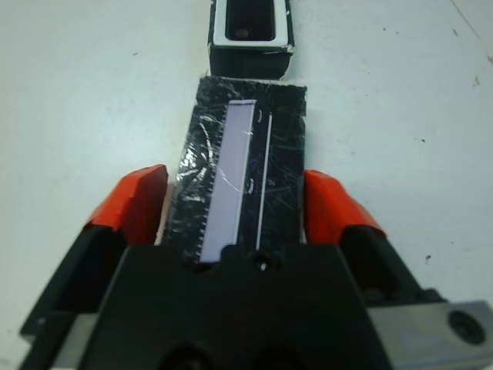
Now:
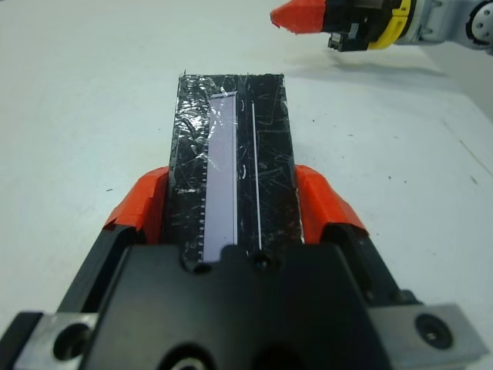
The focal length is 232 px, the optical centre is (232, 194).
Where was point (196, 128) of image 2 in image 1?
moved
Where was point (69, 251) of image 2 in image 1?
[123, 96]
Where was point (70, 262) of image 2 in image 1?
[126, 103]
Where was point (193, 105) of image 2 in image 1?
moved
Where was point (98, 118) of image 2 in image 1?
out of view
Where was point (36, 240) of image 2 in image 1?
[93, 91]
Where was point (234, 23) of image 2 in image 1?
out of view
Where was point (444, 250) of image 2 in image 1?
[417, 78]
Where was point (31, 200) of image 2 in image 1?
[74, 62]
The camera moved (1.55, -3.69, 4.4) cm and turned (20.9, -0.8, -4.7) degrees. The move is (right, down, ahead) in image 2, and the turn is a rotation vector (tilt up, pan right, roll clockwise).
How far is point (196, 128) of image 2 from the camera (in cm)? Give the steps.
Same point in image 1: it moved, so can't triangulate
Estimated depth ≈ 12.2 cm
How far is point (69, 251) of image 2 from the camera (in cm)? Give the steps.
Same point in image 1: (123, 96)
Lens distortion: small
Corrected for the turn = (123, 96) rotated by (-20.9, 0.8, 4.7) degrees = (140, 179)
Parallax in y = 179 − 251 = -72 px
Pixels from centre = 179 − 194 = -15 px
Depth = (focal length × move down − pixels from centre × move ahead) ÷ parallax = (232 × (-3.69) − (-15) × 4.4) ÷ (-72) = (-856.08 − (-66)) ÷ (-72) = -790.08 ÷ (-72) = 11.0 cm
